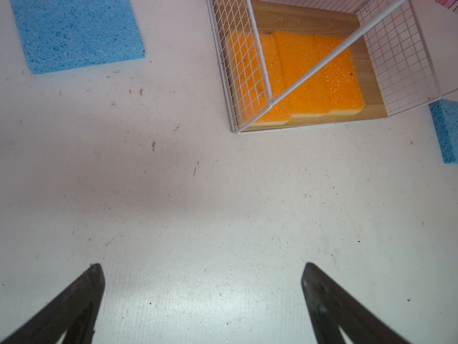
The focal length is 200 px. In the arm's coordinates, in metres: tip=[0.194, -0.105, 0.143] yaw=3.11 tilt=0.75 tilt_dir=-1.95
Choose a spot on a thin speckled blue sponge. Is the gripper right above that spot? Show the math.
Thin speckled blue sponge: pixel (75, 31)
Spot straight below the gripper: (162, 240)
Offset right in the image ≈ -0.107 m
Offset up in the image ≈ 0.212 m
Image right, in the arm's axes = (cos(yaw), sin(yaw)) = (cos(3.11), sin(3.11)) = (-1.000, 0.032)
Image up, in the arm's axes = (-sin(yaw), cos(yaw)) = (-0.032, -1.000)
Move = offset right × image right + offset up × image up = -0.107 × (-1.000, 0.032) + 0.212 × (-0.032, -1.000) = (0.100, -0.215) m
Target = tip + move = (0.194, -0.105) + (0.100, -0.215) = (0.294, -0.320) m
Length of the move = √(0.100² + (-0.215)²) = 0.237 m
Lined up (within 0.02 m)? 0.237 ≥ 0.02, so no
